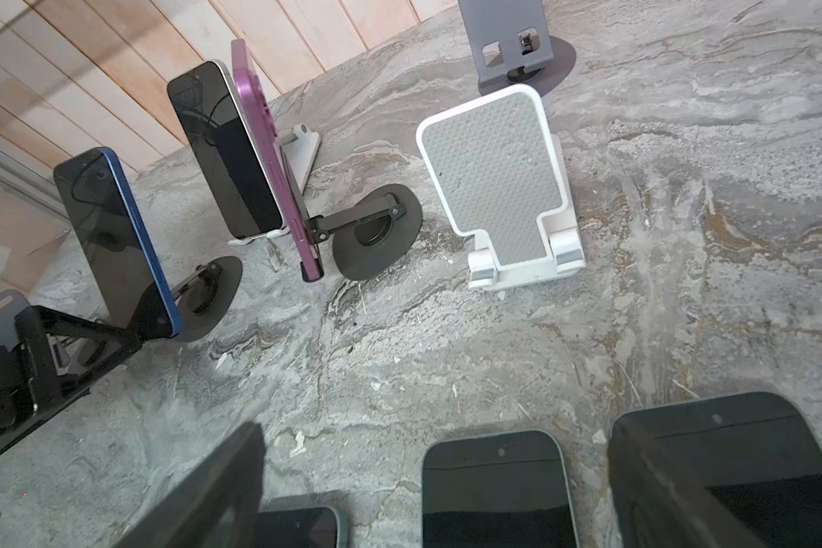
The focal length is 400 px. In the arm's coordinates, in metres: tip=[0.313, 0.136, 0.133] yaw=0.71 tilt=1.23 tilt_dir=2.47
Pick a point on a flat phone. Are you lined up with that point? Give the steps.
Flat phone: pixel (757, 489)
Where the gripper would land if lowered straight down: (552, 505)
Offset right in the picture: about 0.075 m
Offset up in the picture: about 0.000 m
Picture right, in the arm's axes = (cos(yaw), sin(yaw)) = (cos(0.71), sin(0.71)) = (0.758, 0.652)
Picture up, in the arm's axes = (-sin(yaw), cos(yaw)) = (-0.652, 0.758)
Move = offset right * picture right + offset up * picture up = 0.075 * (0.758, 0.652) + 0.000 * (-0.652, 0.758) = (0.057, 0.049) m
Target = tip + move = (0.313, 0.136) + (0.057, 0.049) = (0.370, 0.185) m
Length of the move = sqrt(0.057^2 + 0.049^2) = 0.075 m
Lined up (within 0.02 m)? 0.075 >= 0.02, so no
